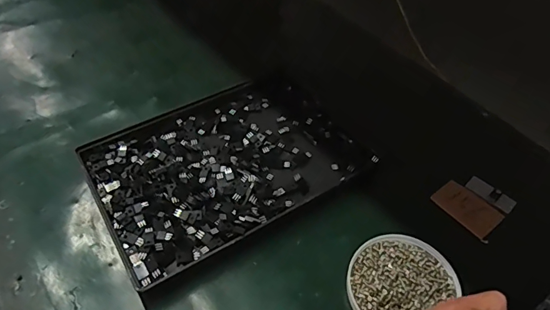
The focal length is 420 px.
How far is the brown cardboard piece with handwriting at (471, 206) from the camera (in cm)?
45.0
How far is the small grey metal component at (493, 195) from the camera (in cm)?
46.1
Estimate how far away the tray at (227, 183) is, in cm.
46.9
